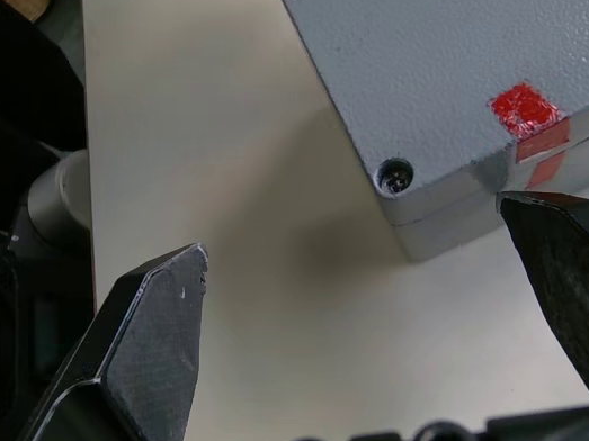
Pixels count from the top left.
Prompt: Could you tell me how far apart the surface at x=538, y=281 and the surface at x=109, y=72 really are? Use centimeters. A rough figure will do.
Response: Best guess: 22 cm.

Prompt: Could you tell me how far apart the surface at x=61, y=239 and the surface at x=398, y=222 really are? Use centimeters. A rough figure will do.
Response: Best guess: 32 cm.

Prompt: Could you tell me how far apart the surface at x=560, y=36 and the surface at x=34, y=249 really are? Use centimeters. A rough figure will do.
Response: Best guess: 36 cm.

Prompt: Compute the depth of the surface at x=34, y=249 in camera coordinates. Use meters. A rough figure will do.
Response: The depth is 0.34 m.

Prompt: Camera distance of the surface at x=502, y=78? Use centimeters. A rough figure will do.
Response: 9 cm, roughly.

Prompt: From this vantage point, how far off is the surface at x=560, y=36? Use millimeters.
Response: About 89 mm from the camera.

